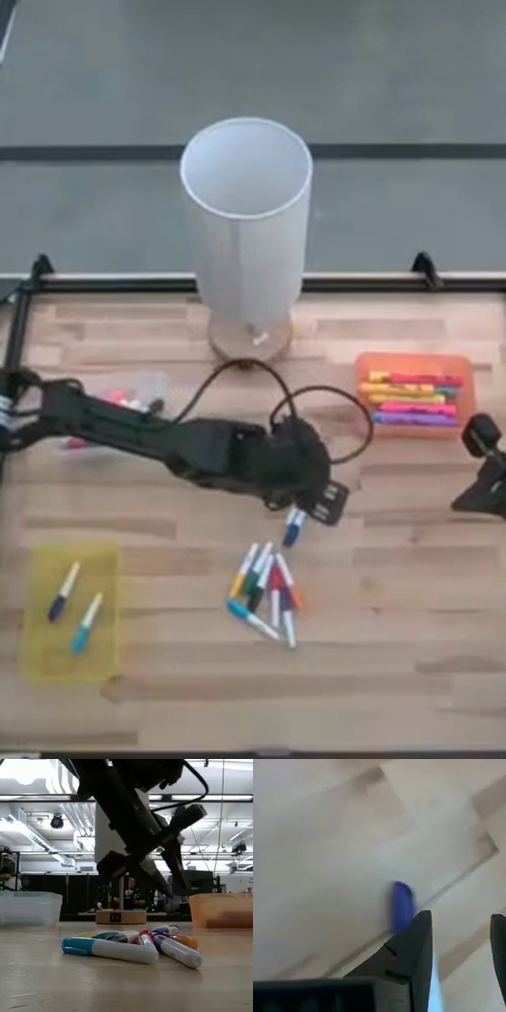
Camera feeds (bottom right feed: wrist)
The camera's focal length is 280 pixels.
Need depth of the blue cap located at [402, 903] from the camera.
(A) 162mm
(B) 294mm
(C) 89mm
A
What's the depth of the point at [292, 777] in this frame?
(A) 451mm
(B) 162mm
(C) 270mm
B
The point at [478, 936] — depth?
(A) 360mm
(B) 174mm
B
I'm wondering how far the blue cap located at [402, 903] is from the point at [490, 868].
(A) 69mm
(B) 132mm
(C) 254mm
A
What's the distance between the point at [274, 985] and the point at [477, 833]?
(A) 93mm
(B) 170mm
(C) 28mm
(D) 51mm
B
